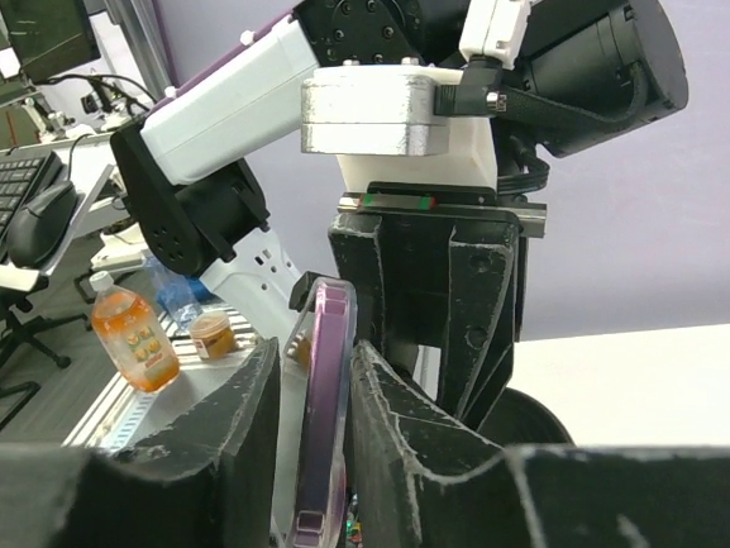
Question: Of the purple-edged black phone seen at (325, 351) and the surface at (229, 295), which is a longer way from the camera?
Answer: the surface at (229, 295)

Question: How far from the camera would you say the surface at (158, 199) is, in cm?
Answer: 40.0 cm

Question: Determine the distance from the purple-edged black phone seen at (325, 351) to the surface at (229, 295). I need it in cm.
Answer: 32.3 cm

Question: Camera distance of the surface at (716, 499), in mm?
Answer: 33 mm

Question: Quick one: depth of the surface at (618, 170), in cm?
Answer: 66.1 cm

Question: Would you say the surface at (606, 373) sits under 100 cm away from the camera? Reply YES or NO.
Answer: YES

